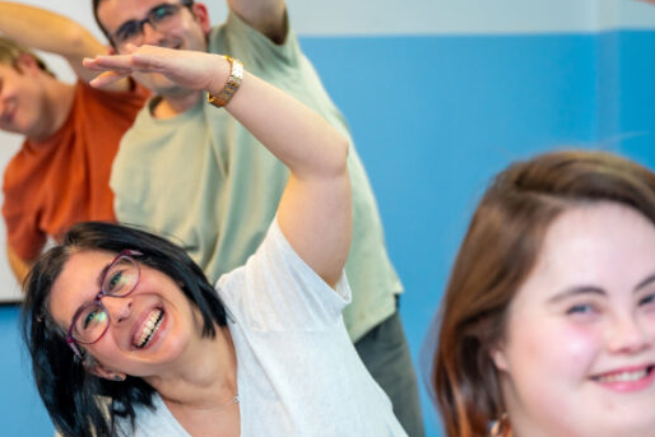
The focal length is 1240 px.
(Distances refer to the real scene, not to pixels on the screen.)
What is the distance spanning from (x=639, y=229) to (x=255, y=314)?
2.37ft

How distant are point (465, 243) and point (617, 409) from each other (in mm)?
228

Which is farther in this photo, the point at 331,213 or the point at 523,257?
the point at 331,213

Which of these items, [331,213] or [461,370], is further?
[331,213]

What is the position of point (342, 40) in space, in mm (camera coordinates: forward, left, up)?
(3580, -42, 510)

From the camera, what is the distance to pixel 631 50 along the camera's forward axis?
3623 millimetres

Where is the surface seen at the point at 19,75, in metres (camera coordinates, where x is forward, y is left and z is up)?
(2.86, 0.70, 0.33)

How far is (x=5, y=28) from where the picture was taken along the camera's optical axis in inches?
111

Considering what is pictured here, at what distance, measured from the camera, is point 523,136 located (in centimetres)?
369

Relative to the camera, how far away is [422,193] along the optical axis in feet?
12.0

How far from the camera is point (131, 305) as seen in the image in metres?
1.65

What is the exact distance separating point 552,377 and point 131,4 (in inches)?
57.9

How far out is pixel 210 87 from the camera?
1598 millimetres

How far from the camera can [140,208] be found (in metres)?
2.51

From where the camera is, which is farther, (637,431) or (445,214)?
(445,214)

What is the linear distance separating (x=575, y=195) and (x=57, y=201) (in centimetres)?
201

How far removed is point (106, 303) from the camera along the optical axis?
1.64 metres

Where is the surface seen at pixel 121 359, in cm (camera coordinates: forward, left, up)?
(164, 27, -19)

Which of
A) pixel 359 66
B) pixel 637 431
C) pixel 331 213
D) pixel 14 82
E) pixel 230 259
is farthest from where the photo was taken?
pixel 359 66

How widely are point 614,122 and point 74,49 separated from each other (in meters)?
1.63

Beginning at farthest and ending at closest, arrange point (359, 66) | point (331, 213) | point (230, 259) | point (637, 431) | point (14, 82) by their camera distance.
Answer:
point (359, 66) → point (14, 82) → point (230, 259) → point (331, 213) → point (637, 431)

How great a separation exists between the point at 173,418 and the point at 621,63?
7.51 ft

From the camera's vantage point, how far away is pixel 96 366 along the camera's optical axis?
170 centimetres
